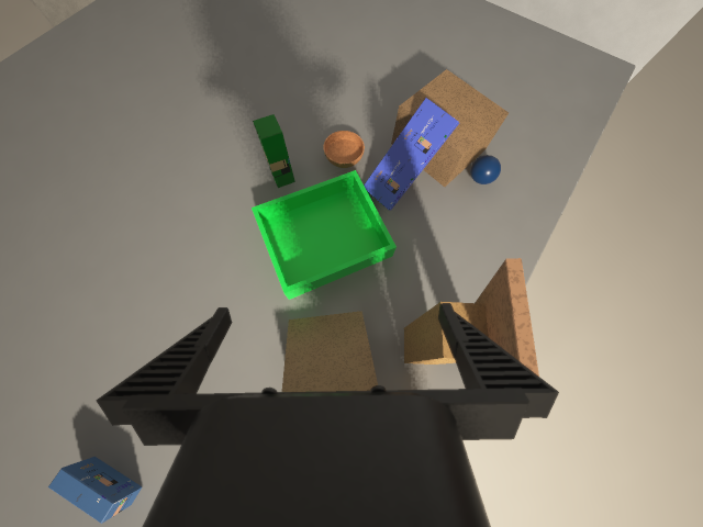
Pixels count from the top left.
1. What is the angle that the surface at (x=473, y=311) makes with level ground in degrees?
0°.
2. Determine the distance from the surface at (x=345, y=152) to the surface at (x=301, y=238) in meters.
0.15 metres.
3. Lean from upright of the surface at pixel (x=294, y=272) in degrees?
90°.
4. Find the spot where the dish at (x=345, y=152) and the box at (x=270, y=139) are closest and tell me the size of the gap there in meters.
0.05 metres.
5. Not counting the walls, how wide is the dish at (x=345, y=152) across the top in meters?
0.06 metres.
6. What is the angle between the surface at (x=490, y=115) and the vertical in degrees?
90°.
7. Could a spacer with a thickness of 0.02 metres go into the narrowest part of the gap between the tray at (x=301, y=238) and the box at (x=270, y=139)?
Yes.
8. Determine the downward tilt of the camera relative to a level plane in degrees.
70°.
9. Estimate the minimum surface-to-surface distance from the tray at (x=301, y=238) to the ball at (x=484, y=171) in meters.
0.15 metres.
